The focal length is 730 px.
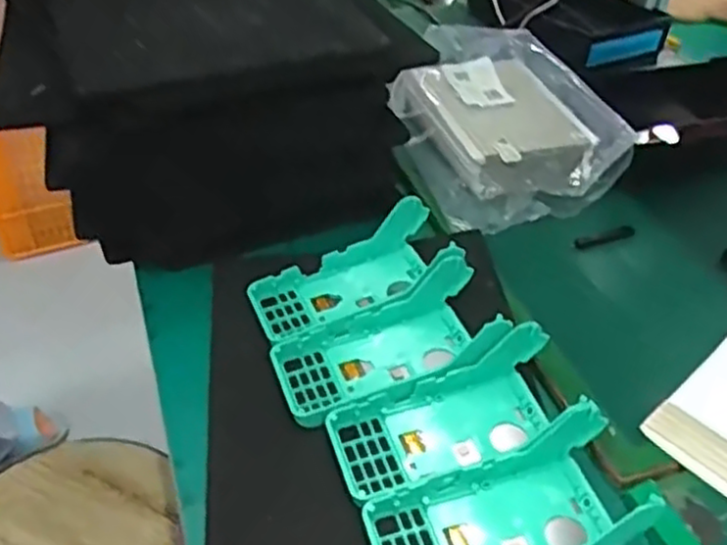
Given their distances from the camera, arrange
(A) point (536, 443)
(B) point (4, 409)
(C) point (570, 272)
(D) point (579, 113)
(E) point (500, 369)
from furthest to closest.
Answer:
(B) point (4, 409), (D) point (579, 113), (C) point (570, 272), (E) point (500, 369), (A) point (536, 443)

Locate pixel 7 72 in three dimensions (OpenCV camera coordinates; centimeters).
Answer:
(-32.2, -18.1, 66.0)

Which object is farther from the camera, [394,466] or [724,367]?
[724,367]

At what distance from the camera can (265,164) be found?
26.22 inches

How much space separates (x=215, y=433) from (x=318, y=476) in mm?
84

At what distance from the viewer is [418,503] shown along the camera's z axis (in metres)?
0.48

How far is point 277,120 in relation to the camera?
0.66 metres

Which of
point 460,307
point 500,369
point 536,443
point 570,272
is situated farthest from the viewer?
point 570,272

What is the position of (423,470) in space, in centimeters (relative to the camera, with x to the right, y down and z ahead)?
(4.2, 13.7, 50.5)

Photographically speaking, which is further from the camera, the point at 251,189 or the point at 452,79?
the point at 452,79

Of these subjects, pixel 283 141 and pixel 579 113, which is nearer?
pixel 283 141

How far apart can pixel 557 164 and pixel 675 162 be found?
15.0 cm

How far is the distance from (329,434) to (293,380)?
0.209 feet

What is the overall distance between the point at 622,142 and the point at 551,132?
83 mm

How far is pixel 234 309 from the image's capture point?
0.61m

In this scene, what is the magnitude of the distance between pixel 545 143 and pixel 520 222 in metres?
0.11

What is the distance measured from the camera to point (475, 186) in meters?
0.73

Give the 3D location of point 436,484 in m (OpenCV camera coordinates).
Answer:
(0.048, 0.141, 0.485)

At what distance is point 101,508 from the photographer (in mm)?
795

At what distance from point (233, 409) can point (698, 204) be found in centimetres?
51.2

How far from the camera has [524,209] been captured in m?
0.71

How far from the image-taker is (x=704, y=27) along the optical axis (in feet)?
3.80

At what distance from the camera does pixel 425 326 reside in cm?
59.7
